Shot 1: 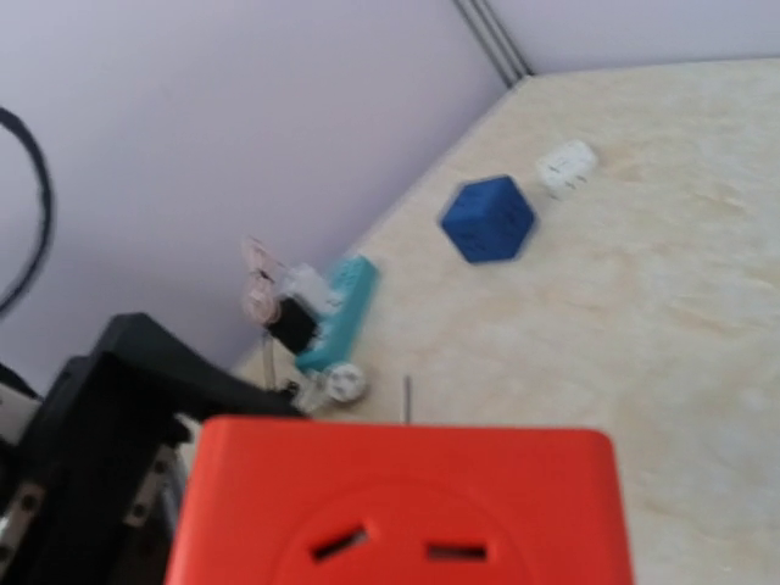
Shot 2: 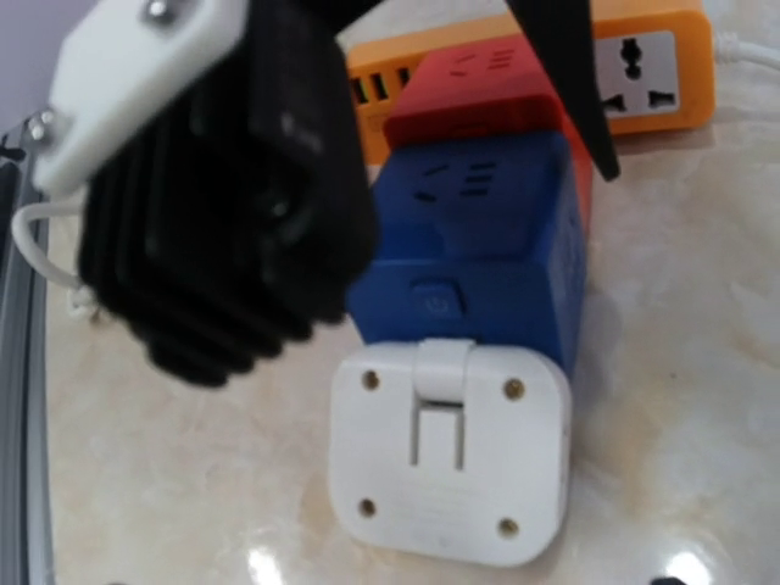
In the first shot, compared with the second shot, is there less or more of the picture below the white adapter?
more
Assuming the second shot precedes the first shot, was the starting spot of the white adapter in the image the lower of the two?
yes
